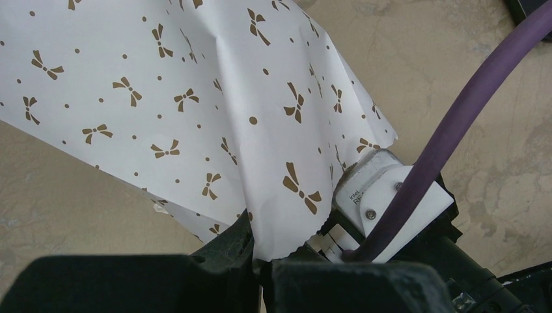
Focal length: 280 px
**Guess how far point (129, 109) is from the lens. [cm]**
About 18.2 cm from the camera.

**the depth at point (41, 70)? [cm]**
It's 17.9 cm away.

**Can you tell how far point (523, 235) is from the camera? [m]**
Around 0.351 m.

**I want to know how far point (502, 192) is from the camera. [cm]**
Estimated at 34.9 cm.

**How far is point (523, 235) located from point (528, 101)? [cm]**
Looks like 17.1 cm.

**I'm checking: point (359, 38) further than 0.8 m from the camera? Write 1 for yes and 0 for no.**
0

